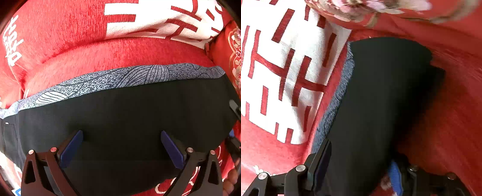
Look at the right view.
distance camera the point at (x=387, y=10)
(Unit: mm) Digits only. 71
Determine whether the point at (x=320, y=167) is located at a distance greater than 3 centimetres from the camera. yes
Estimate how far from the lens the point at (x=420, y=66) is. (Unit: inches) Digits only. 3.6
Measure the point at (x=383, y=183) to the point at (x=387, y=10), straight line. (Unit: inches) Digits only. 5.5
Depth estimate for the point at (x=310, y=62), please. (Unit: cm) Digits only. 24.6
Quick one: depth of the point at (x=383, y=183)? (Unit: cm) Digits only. 10.3
